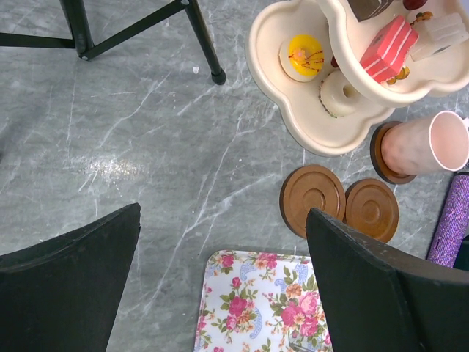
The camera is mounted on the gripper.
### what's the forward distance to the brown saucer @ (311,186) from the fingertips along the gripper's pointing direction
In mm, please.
180

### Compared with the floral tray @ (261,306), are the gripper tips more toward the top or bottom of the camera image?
top

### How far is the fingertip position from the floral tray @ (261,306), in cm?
28.5

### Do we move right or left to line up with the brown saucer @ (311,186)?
right

